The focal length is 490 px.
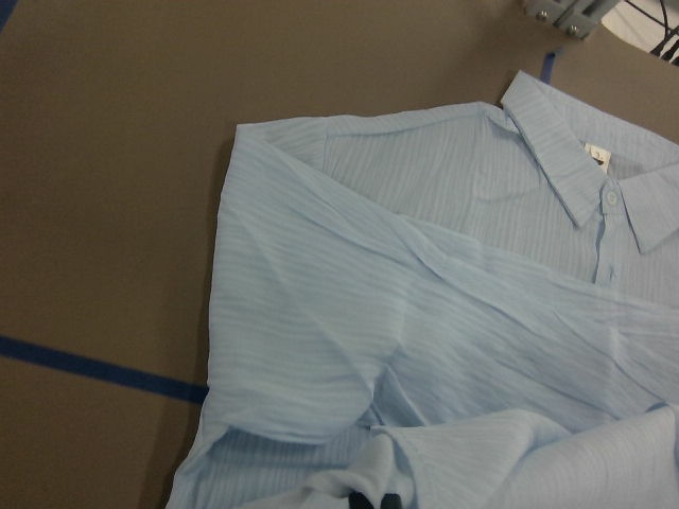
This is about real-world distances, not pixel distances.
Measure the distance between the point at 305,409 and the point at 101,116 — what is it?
0.225 m

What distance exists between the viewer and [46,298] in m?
0.279

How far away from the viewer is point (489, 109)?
1.318ft

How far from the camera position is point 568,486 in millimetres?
239

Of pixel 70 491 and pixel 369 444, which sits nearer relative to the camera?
pixel 369 444

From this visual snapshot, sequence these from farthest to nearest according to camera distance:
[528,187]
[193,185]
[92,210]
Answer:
[528,187]
[193,185]
[92,210]

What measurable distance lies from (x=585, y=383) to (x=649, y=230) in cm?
15.3

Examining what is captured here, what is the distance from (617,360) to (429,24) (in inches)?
12.10

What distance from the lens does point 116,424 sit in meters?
0.272

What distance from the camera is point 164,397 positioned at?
0.283 metres

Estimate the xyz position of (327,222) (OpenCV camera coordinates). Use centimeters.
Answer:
(-0.9, -2.4, 33.9)

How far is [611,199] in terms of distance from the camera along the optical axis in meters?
0.416

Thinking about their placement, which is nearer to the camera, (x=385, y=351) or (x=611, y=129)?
(x=385, y=351)

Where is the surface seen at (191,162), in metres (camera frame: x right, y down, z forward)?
(-0.098, -0.062, 0.324)

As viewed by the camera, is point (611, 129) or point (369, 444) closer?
point (369, 444)

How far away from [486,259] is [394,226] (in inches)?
2.97

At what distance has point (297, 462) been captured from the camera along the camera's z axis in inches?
11.53

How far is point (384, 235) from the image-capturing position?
348 millimetres

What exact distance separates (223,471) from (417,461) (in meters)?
0.133

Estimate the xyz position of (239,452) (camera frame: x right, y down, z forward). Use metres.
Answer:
(-0.058, 0.113, 0.285)

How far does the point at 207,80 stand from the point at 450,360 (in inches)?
10.06

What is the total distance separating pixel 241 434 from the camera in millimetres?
288

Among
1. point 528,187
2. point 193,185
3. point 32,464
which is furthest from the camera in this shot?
point 528,187
